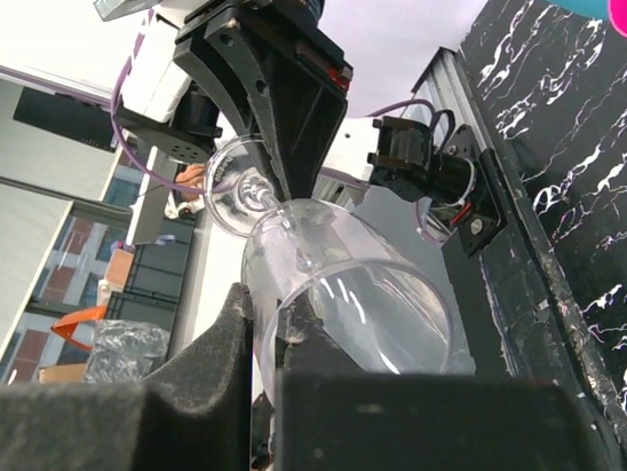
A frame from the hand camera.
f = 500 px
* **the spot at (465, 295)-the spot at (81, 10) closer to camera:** the spot at (465, 295)
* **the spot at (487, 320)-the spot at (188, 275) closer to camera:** the spot at (487, 320)
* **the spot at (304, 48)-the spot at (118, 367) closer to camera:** the spot at (304, 48)
